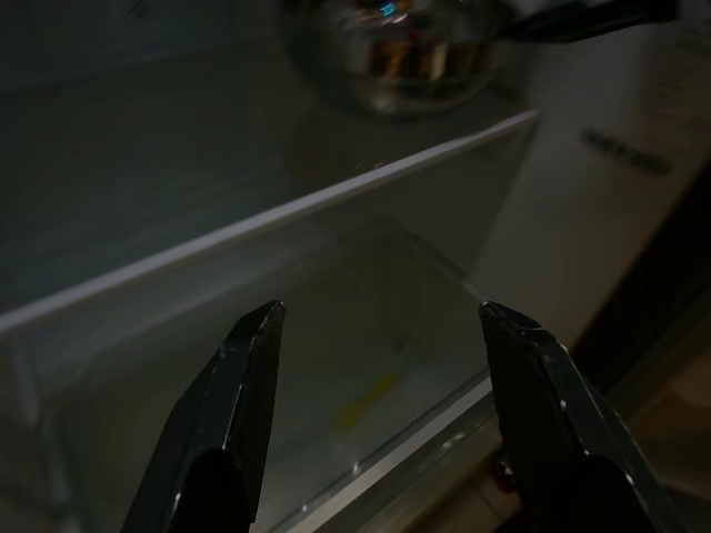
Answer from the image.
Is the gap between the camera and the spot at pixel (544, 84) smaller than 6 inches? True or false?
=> False
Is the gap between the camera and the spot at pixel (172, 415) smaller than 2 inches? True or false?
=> False
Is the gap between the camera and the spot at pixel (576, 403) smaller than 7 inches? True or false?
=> True
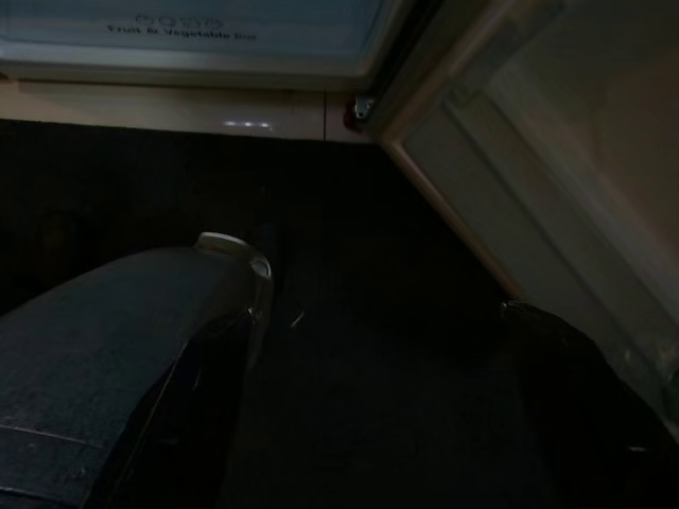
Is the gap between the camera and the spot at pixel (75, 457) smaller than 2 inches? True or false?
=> False
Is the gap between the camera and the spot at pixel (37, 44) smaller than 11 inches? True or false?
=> False
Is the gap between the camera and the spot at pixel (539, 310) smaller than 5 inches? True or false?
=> True
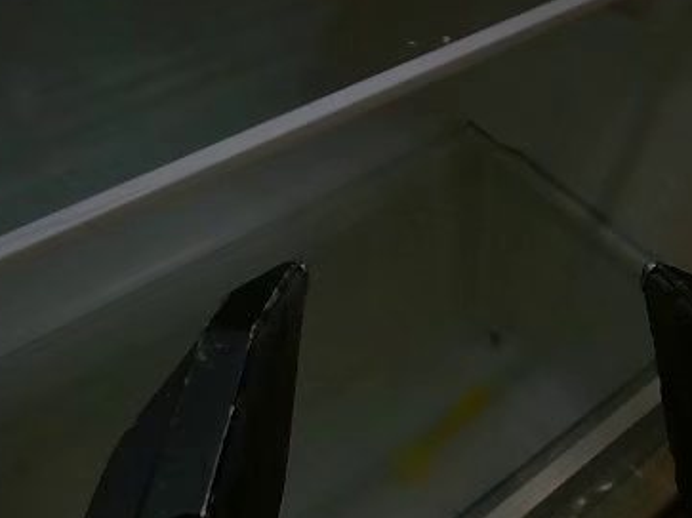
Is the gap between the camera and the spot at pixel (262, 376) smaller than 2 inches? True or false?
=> False
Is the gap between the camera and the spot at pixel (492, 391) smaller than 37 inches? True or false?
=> True
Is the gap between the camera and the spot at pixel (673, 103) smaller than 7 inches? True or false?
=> False
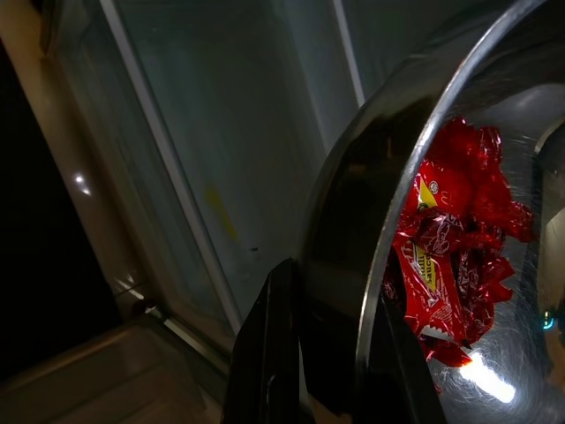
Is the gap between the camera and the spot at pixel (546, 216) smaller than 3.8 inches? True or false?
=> False
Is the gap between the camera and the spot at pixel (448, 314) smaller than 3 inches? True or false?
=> False
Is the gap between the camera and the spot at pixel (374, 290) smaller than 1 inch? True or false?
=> False
